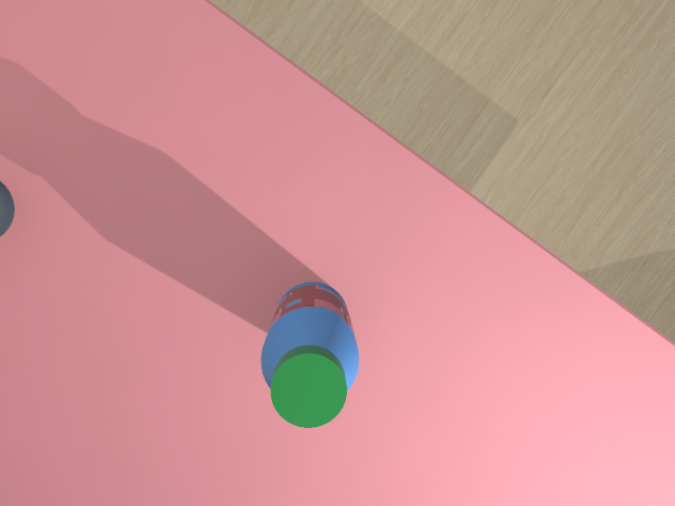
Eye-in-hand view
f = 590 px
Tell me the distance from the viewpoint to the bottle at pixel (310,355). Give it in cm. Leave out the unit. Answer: 22.8
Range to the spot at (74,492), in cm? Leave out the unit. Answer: 37.3
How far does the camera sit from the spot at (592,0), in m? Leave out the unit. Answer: 1.263
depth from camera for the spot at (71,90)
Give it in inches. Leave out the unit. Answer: 13.8
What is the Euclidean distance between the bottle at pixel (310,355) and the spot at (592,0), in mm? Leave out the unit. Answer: 1313
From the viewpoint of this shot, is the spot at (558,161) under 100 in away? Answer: yep
